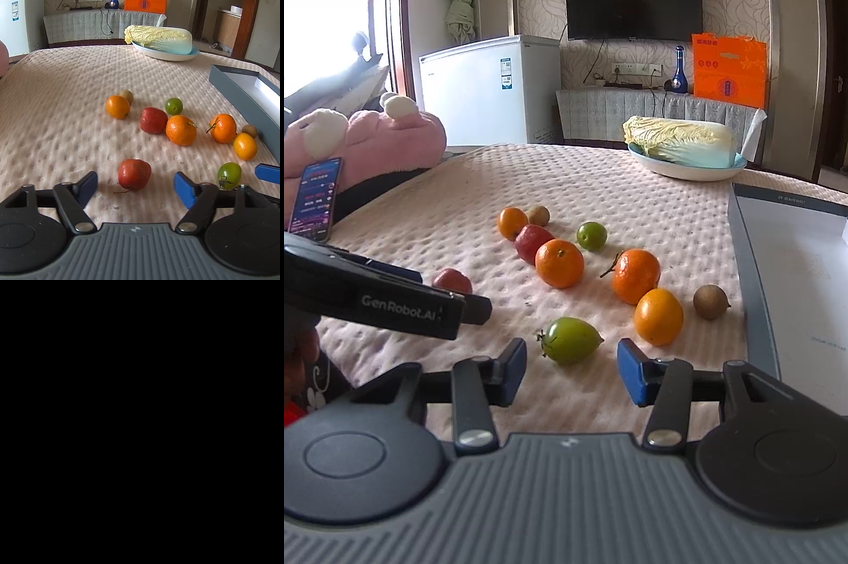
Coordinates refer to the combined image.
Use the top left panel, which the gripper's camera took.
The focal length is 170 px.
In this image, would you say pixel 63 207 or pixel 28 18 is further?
pixel 28 18

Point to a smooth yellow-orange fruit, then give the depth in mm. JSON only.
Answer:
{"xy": [244, 146], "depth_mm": 194}

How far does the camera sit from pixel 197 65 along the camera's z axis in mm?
438

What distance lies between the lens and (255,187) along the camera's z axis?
0.174 metres

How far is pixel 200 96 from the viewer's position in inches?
12.20

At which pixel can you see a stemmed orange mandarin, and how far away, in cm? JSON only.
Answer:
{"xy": [181, 130], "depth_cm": 19.7}

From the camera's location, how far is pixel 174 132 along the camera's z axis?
0.200 metres

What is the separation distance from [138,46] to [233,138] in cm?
33.6

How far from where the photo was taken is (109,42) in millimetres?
1540

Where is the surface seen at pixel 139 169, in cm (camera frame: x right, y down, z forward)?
(0.0, 2.6, 15.4)

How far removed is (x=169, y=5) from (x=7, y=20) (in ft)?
5.820

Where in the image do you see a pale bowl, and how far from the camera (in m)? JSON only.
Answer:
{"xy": [160, 55], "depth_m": 0.404}

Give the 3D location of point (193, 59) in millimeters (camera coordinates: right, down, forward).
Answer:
(162, -239, 469)

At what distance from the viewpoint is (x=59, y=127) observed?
21.6 centimetres

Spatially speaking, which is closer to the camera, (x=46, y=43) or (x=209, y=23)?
(x=46, y=43)

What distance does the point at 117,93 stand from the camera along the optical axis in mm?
289

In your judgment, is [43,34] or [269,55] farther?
[269,55]

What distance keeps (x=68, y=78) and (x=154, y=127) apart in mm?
220

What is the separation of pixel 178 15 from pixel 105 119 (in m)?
2.148

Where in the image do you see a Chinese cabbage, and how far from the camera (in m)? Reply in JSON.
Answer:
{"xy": [160, 38], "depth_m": 0.419}

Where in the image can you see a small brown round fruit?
(249,131)

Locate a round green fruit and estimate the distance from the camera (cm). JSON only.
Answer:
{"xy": [174, 105], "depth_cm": 24.4}

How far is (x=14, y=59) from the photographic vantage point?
1.366 ft
